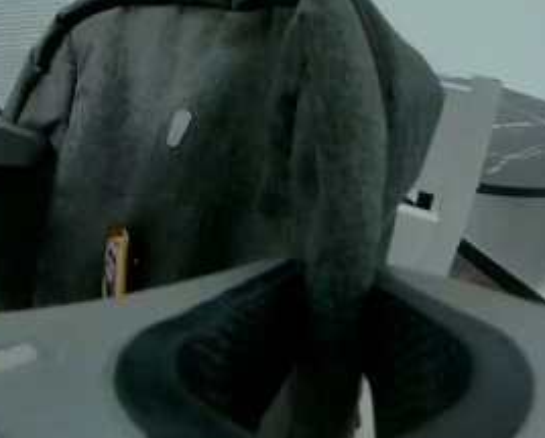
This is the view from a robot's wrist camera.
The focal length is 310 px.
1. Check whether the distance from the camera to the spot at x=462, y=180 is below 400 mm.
yes
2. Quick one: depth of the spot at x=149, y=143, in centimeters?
15.7 cm
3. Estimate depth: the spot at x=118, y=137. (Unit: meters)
0.166 m
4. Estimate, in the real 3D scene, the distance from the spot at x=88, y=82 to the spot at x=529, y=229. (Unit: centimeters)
120.0 cm
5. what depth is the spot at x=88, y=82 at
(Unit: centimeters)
16.6 cm
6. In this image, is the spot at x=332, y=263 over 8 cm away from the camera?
yes
